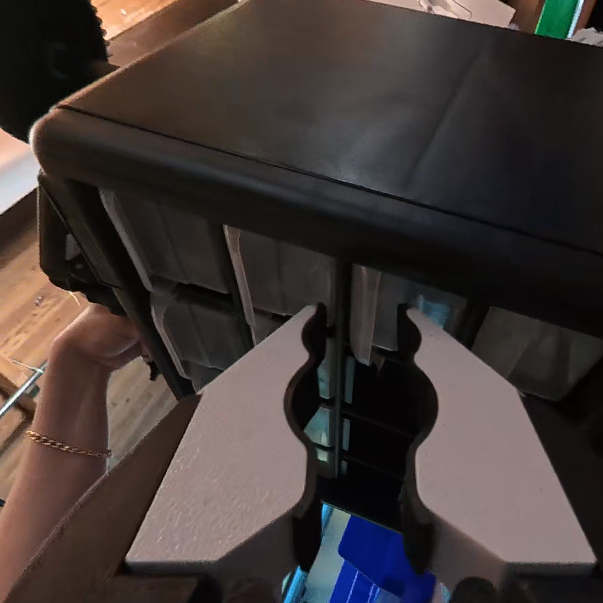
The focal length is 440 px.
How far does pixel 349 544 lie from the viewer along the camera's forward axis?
428 millimetres

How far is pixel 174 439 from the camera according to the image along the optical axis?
84 millimetres

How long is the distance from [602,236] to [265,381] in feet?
0.309

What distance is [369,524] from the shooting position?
0.445 meters

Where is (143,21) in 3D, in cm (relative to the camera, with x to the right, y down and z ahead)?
(-80.6, -146.4, 271.9)

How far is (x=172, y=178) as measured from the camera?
0.467ft

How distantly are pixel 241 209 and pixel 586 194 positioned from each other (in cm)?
10.0

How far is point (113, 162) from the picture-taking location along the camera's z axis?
0.487ft

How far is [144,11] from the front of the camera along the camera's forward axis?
106.58 inches

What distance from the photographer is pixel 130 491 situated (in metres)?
0.074

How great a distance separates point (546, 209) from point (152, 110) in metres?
0.125

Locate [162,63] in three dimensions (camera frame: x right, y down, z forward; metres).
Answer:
(-0.047, -0.083, 0.179)

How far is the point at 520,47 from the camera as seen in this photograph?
0.627ft

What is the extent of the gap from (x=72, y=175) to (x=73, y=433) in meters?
0.295

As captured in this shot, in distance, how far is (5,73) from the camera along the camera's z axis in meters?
1.146

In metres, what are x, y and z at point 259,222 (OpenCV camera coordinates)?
(-0.011, -0.021, 0.136)
